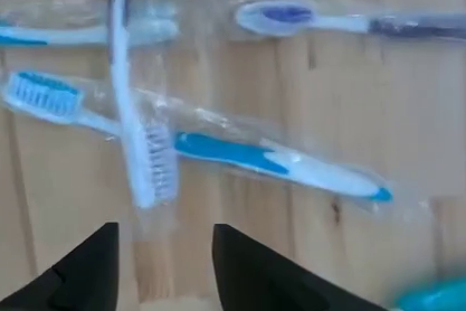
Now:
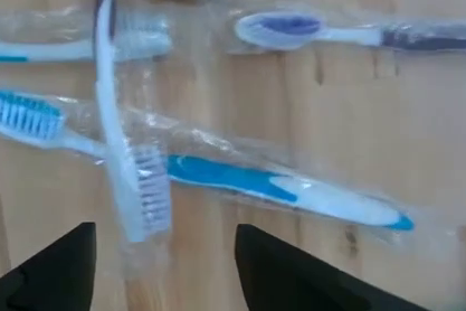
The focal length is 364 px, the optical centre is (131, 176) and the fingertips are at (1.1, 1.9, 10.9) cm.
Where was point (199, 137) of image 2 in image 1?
[202, 115]
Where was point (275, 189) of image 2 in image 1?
[268, 163]
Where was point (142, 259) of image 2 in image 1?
[150, 223]
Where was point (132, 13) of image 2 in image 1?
[143, 2]
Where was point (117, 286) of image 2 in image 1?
[127, 246]
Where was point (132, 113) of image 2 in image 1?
[143, 94]
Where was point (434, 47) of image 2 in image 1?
[416, 35]
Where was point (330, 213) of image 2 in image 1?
[317, 184]
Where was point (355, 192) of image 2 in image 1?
[341, 166]
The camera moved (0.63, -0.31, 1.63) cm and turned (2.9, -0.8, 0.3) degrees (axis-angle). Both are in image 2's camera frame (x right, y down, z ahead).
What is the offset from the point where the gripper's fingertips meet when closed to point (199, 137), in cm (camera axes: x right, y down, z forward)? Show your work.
In image 1: (202, 115)
Lens distortion: small
Corrected for the turn = (202, 115) rotated by (-2.9, 0.8, -0.3) degrees = (206, 133)
Disparity in x = 206 − 199 = 7 px, too small to triangulate
Estimated depth ≈ 14.6 cm
Right of the camera = (x − centre x) × depth / focal length = (199 − 131) × 14.6 / 364 = 2.7 cm
Down from the camera = (y − centre y) × depth / focal length = (137 − 176) × 14.6 / 364 = -1.6 cm
From the fingertips = (right, down, depth) − fingertips = (2.7, -1.6, 14.6) − (1.1, 1.9, 10.9) = (1.6, -3.5, 3.7) cm
If I closed now, would that point be between the fingertips? no
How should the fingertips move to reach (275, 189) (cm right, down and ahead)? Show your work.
In image 1: (268, 163)
Lens distortion: small
Corrected for the turn = (268, 163) rotated by (-2.9, 0.8, -0.3) degrees = (274, 181)
Disparity in y = 181 − 189 = -8 px, too small to triangulate
Estimated depth ≈ 14.5 cm
Right of the camera = (x − centre x) × depth / focal length = (275 − 131) × 14.5 / 364 = 5.7 cm
Down from the camera = (y − centre y) × depth / focal length = (189 − 176) × 14.5 / 364 = 0.5 cm
From the fingertips = (right, down, depth) − fingertips = (5.7, 0.5, 14.5) − (1.1, 1.9, 10.9) = (4.6, -1.4, 3.6) cm
If I closed now, would that point be between the fingertips? no
